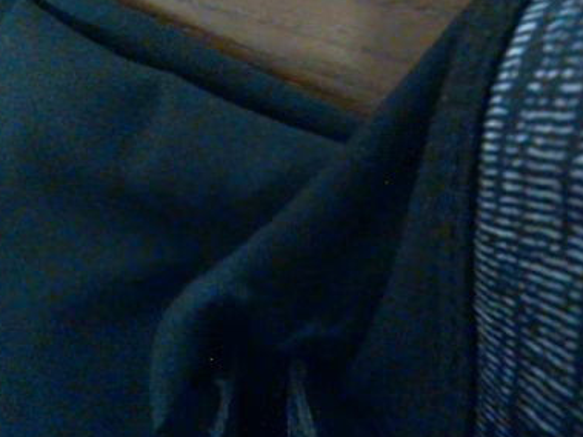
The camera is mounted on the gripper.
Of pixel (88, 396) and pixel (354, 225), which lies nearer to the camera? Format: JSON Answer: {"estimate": "pixel (354, 225)"}
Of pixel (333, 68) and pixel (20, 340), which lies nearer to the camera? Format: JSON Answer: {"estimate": "pixel (333, 68)"}
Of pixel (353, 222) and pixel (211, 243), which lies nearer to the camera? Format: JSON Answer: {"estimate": "pixel (353, 222)"}
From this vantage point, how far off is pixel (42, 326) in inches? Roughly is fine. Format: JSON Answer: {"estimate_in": 5}
